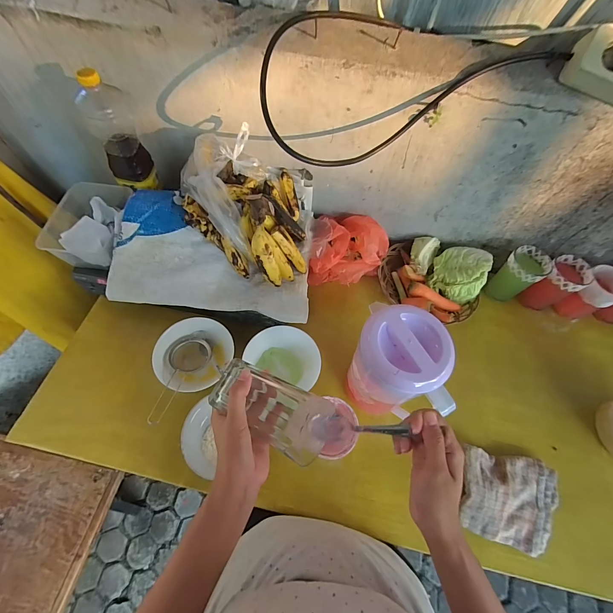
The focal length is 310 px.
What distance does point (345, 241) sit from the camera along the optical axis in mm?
657

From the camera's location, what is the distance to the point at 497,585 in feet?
3.446

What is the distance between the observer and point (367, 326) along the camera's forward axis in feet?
1.457

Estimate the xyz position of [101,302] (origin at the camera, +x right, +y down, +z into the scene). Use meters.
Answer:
(-0.431, -0.008, 0.660)

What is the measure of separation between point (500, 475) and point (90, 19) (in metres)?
0.991

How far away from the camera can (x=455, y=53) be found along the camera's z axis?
453 millimetres

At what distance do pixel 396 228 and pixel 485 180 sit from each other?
202 millimetres

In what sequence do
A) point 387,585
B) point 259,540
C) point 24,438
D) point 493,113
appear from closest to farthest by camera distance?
point 387,585
point 259,540
point 493,113
point 24,438

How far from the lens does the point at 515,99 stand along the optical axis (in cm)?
46.5

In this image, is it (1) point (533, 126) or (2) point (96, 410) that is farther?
(2) point (96, 410)

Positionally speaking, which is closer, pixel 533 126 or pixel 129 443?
pixel 533 126

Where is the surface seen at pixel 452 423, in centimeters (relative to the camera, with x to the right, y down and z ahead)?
(28.6, 22.9, 61.3)

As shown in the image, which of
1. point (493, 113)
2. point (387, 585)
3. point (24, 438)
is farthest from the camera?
point (24, 438)

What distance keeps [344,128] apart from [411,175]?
159 millimetres

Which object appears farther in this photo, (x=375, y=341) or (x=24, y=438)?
(x=24, y=438)

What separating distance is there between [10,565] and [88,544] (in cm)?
14.3

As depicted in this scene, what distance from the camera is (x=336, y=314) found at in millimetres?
695

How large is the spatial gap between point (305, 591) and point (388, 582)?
123 millimetres

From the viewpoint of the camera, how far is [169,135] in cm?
66.3

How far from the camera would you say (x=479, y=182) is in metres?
0.594

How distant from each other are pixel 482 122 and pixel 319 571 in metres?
0.658

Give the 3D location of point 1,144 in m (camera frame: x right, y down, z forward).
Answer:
(-0.738, -0.392, 0.756)

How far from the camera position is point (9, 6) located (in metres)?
0.499
